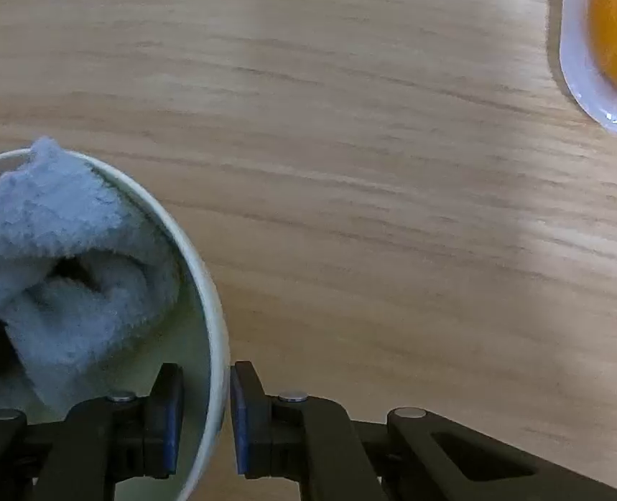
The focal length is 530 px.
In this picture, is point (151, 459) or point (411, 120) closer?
point (151, 459)

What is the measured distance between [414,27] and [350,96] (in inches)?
1.50

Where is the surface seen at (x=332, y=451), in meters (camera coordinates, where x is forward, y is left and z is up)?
(0.079, -0.005, -0.031)

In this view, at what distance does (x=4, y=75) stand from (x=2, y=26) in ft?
0.103

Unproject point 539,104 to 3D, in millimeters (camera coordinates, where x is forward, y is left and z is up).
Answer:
(176, -86, 52)

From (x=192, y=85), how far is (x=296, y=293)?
0.088m

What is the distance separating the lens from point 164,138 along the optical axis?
7.59 inches

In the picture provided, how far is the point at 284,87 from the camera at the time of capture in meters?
0.189

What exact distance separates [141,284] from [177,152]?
0.264 ft

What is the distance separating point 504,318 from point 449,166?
0.177 ft

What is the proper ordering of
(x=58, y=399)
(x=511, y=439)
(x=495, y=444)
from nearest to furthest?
(x=495, y=444), (x=58, y=399), (x=511, y=439)

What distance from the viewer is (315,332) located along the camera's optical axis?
175 mm

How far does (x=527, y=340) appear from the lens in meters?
0.166

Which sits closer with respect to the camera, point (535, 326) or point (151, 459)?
point (151, 459)

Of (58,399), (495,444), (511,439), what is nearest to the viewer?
(495,444)

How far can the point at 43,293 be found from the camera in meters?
0.122

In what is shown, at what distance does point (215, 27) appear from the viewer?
0.647 ft

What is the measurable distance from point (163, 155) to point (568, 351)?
0.528ft

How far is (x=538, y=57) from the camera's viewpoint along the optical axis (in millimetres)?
179

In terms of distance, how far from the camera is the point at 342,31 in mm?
190

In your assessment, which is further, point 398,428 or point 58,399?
point 58,399

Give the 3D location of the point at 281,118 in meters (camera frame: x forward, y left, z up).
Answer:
(0.188, 0.009, 0.047)

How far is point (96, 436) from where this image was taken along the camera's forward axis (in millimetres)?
77
